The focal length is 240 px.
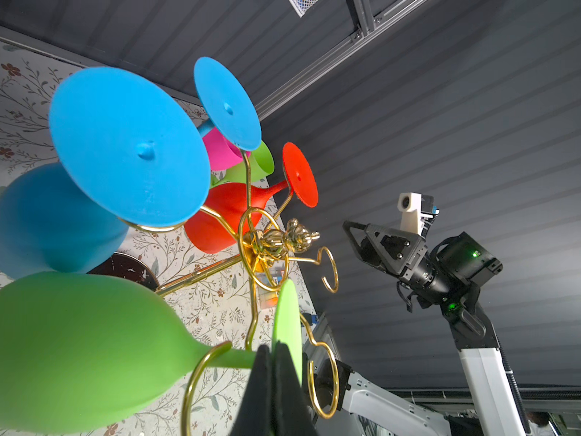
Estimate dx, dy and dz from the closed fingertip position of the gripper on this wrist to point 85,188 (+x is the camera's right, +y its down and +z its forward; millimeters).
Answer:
(-72, -62, -4)

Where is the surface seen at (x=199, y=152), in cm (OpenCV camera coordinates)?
(-5.6, -3.7, 14.4)

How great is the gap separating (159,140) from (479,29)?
0.837 meters

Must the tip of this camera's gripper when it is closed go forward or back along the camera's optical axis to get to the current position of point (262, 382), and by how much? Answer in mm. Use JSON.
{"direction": "back", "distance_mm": 22}

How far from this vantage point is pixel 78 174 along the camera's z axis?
3.47 inches

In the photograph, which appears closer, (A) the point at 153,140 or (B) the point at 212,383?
(A) the point at 153,140

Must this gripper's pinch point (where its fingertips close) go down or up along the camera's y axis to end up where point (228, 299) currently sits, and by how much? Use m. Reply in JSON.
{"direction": "down", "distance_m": 0.118}

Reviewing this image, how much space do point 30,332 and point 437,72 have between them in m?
0.872

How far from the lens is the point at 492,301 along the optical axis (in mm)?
696

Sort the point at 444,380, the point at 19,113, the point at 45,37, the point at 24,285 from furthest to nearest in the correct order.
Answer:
the point at 444,380
the point at 45,37
the point at 19,113
the point at 24,285

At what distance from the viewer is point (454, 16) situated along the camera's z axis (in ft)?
2.148

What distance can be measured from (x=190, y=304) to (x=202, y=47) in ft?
1.722

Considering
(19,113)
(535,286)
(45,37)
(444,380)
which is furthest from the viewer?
(444,380)

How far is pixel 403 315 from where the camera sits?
2.609 feet

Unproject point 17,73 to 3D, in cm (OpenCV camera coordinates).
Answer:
(-39.5, -19.5, 32.1)

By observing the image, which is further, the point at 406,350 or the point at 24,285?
the point at 406,350

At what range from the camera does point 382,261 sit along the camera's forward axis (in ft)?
1.316

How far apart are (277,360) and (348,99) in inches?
32.31

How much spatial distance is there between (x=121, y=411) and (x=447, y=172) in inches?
31.53

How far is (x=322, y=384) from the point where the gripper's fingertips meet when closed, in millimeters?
558

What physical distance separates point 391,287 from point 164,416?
2.227 feet

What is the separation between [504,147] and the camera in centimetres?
64.6

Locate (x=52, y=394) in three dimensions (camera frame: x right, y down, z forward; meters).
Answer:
(-0.104, 0.072, 0.098)

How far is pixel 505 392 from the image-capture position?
0.417 m

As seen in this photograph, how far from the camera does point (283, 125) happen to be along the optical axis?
34.69 inches

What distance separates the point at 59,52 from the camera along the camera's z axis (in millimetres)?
381
